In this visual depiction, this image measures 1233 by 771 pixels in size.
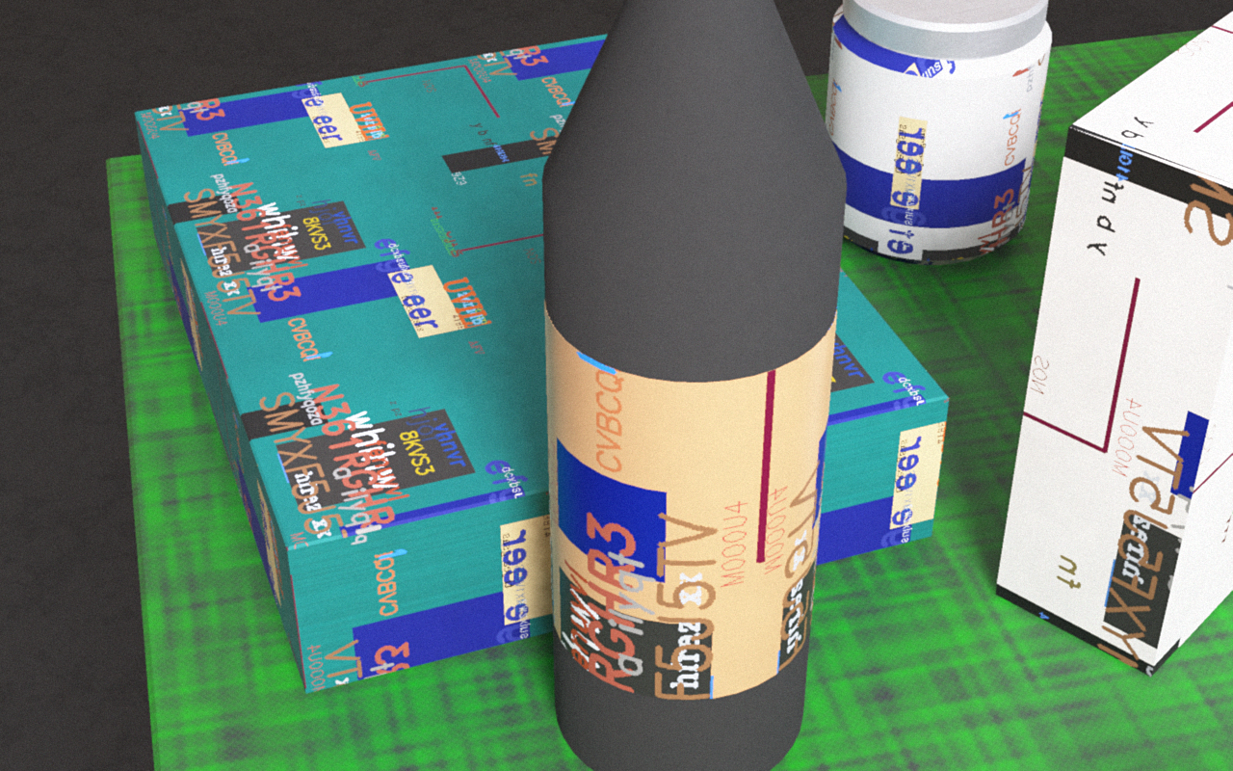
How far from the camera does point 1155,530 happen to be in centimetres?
58.4

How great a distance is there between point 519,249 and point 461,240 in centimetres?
2.2

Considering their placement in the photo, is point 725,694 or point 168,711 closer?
point 725,694

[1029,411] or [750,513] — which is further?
[1029,411]

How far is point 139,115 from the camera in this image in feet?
2.549

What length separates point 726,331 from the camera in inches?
18.73

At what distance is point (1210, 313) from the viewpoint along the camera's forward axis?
1.757 feet

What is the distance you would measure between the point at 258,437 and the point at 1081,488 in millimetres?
252

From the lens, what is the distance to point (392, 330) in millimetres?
659

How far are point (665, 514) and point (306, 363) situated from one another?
0.180 meters

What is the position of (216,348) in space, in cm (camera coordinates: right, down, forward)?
(-13.2, -1.2, 65.3)

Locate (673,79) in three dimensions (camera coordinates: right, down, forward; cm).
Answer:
(1.3, -7.0, 45.4)

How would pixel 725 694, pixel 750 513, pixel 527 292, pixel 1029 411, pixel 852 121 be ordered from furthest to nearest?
pixel 852 121, pixel 527 292, pixel 1029 411, pixel 725 694, pixel 750 513

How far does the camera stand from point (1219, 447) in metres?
0.569

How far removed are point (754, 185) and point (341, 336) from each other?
0.763 feet

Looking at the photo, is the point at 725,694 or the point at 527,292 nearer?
the point at 725,694

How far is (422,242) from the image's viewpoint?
703 millimetres

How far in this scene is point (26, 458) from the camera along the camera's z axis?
79.71 inches

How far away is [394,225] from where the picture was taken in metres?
0.712

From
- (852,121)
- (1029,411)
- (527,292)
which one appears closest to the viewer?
(1029,411)

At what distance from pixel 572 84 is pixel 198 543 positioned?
252 millimetres

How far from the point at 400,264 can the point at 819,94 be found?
29.7 cm

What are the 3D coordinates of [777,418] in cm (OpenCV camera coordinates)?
(4.1, 0.8, 49.9)
